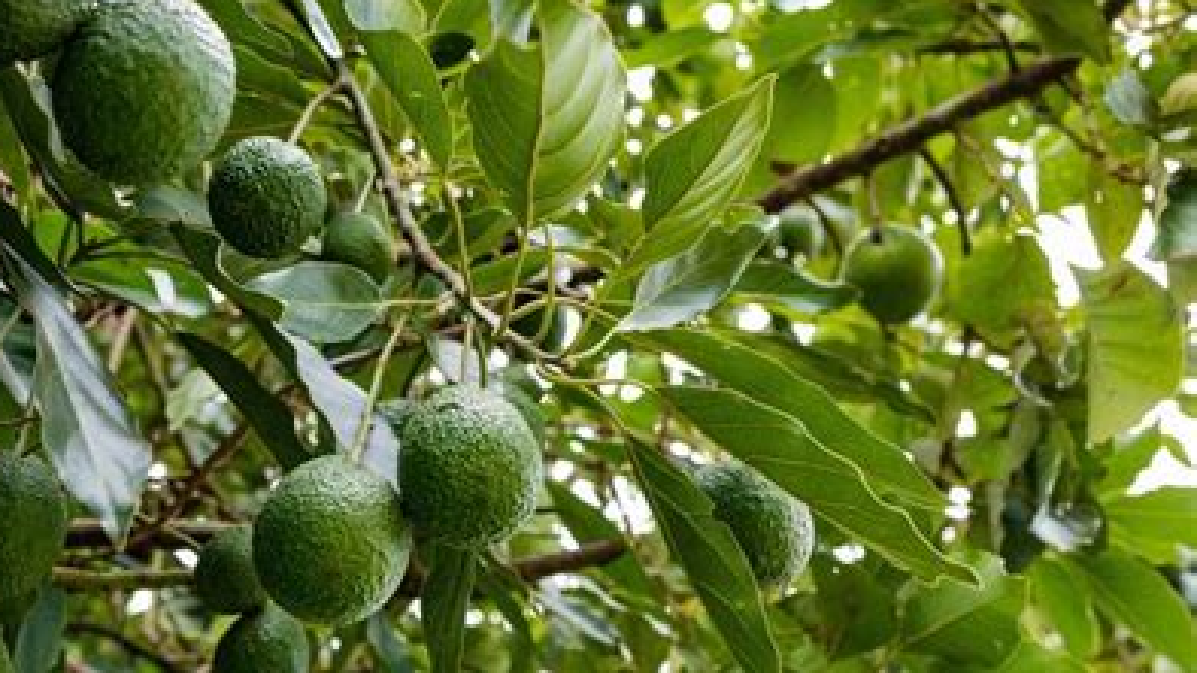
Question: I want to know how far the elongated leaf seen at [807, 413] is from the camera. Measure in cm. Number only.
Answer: 116.1

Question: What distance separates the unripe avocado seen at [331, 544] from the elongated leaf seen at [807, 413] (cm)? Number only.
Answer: 24.1

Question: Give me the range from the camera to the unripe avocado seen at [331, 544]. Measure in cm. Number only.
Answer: 105.6

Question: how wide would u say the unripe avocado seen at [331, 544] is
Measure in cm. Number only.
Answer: 7.0

